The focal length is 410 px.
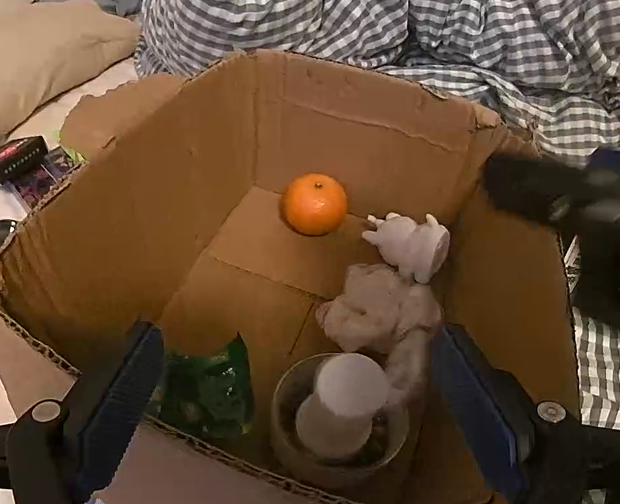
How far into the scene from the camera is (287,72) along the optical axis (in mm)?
313

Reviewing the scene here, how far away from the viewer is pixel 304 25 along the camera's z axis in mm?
411

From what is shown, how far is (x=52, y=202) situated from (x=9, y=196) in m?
0.325

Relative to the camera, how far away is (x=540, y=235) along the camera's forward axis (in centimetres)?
20.4

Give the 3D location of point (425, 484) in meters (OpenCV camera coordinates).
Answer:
(0.068, 0.138, 0.210)

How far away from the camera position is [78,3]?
2.034ft

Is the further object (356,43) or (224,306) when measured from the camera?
(356,43)

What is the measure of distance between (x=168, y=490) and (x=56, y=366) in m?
0.058

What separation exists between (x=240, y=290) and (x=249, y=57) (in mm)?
187

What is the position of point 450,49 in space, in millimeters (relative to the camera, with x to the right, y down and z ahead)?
(184, -257, 465)

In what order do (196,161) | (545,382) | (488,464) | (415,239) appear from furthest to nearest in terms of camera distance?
(415,239) → (196,161) → (545,382) → (488,464)

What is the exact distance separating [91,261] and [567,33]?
52.3 centimetres

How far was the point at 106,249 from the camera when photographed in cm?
21.9

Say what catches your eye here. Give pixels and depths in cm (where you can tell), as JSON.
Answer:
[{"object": "small white figurine", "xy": [410, 243], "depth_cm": 32.9}, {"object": "orange tangerine", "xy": [315, 203], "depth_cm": 34.5}, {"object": "open cardboard box", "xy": [125, 188], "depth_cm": 22.4}, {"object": "round glass jar", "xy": [306, 443]}, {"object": "white cup", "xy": [343, 403], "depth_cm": 17.2}, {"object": "green snack packet", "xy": [209, 390]}]

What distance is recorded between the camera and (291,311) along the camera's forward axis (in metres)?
0.317

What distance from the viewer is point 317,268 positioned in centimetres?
34.7

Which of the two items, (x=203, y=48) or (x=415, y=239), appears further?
(x=203, y=48)

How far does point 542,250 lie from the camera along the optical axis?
0.197m
